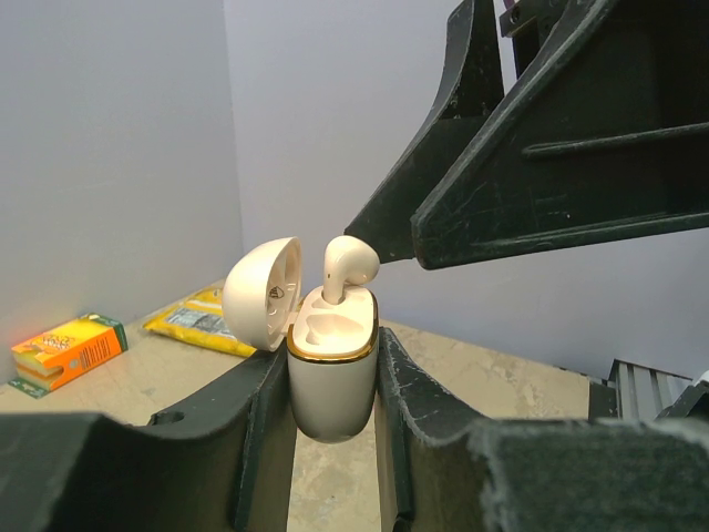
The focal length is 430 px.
What's the range from the camera to the spot at x=368, y=124?
(1) 716 mm (2) 1488 mm (3) 344 mm (4) 166 mm
(1)
Tell me the distance from the viewpoint to the spot at x=561, y=141.
(1) 106 mm (2) 208 mm (3) 411 mm (4) 53 mm
(1)
need distance the spot at x=368, y=124 to the spot at x=627, y=357
(1) 292 mm (2) 543 mm (3) 1010 mm (4) 1877 mm
(2)
how much farther is the spot at x=290, y=221 compared to the spot at x=160, y=323
(1) 94 mm (2) 165 mm
(2)
Which of the spot at x=627, y=357 and the spot at x=419, y=403 is at the front, depth-wise?
(1) the spot at x=627, y=357 (2) the spot at x=419, y=403
(2)
